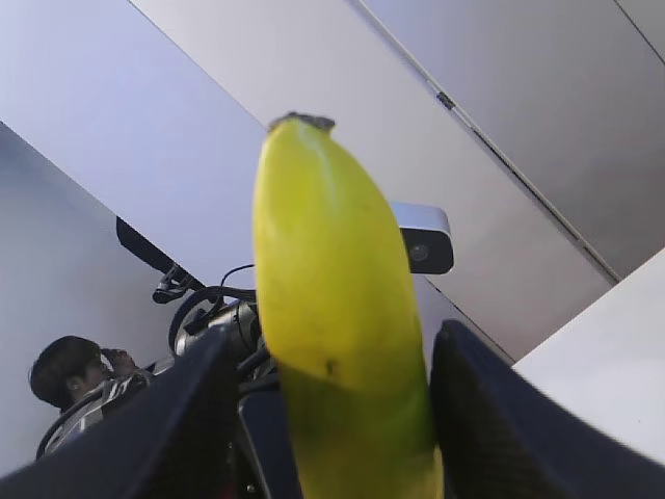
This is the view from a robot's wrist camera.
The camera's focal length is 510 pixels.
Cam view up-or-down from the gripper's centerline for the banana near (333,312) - Up
